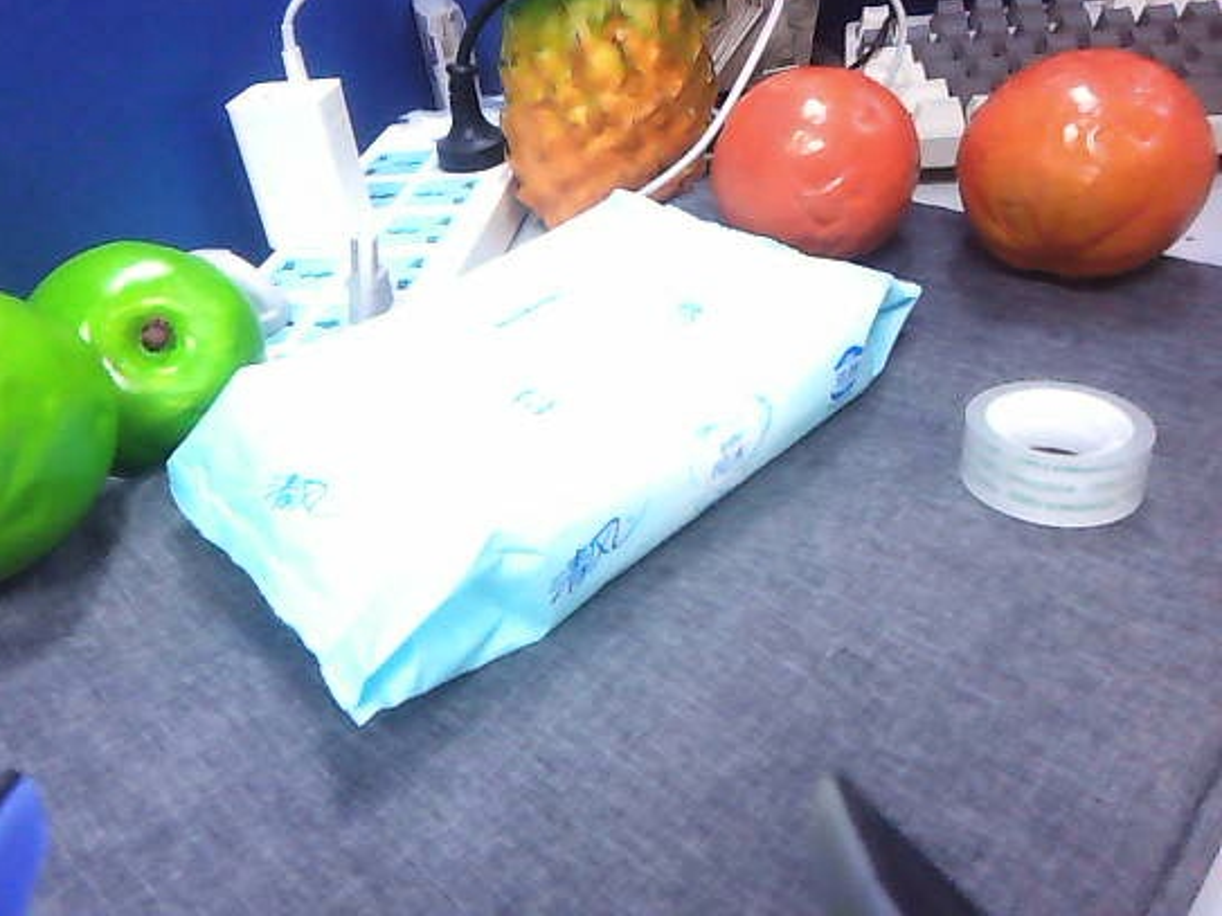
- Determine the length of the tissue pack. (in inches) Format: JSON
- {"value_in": 8}
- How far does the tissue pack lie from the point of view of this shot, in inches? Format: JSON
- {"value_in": 11}
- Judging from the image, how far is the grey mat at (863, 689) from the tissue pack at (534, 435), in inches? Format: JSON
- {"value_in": 4}
